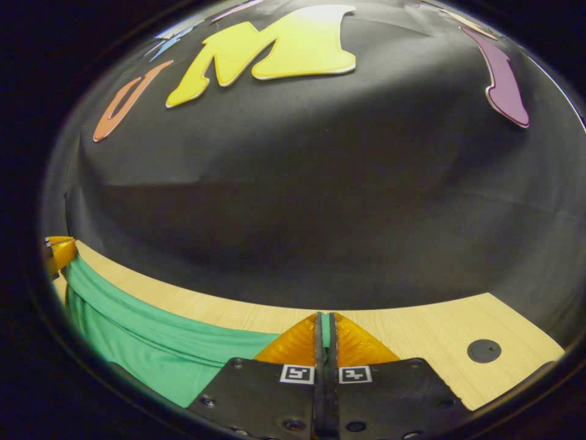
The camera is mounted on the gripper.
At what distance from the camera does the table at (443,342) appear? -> roughly 132 millimetres
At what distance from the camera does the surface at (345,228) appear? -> roughly 231 millimetres
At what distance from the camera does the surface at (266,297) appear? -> roughly 284 millimetres
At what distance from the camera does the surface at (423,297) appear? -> roughly 236 millimetres
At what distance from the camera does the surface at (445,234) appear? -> roughly 203 millimetres
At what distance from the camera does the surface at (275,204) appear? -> roughly 237 millimetres
